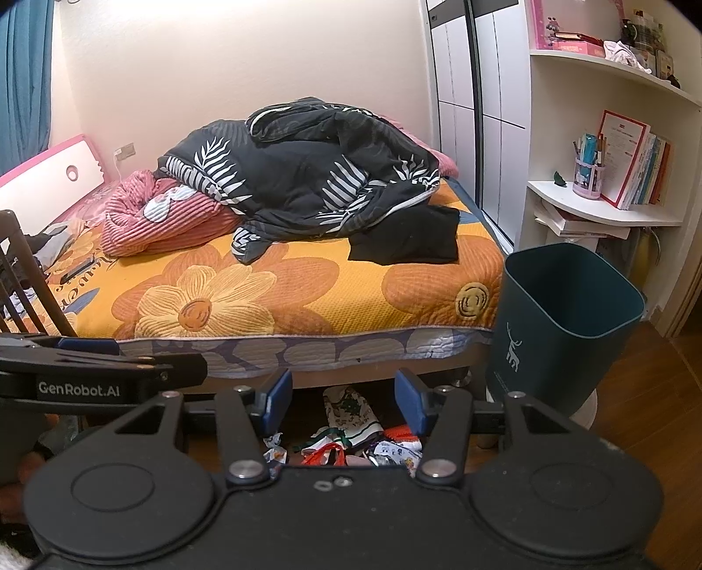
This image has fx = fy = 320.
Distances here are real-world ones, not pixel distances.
<question>how far between pixel x=197, y=40 and pixel x=128, y=297
Tell me briefly.</question>
<answer>Estimated: 163.0 cm.</answer>
<question>how far between pixel x=152, y=63 and pixel x=517, y=412
Tell me briefly.</question>
<answer>Estimated: 225.8 cm.</answer>
<question>how far between pixel x=205, y=49 and pixel x=399, y=327
Tell me briefly.</question>
<answer>Estimated: 187.7 cm.</answer>
<question>Relative to pixel x=128, y=297, how far back does pixel x=197, y=40 sit? Tell me briefly.</question>
<answer>Looks like 63.0 cm.</answer>
<question>At what distance from the camera does pixel x=205, y=49 appear? Tell me briefly.</question>
<answer>Approximately 134.6 cm.</answer>
<question>Guess how far pixel x=399, y=327 is from the lens. Tell me briefly.</question>
<answer>Somewhere near 59.1 cm.</answer>
<question>Distance of pixel x=517, y=412 from camera < 10 cm?</question>
<answer>Yes.</answer>
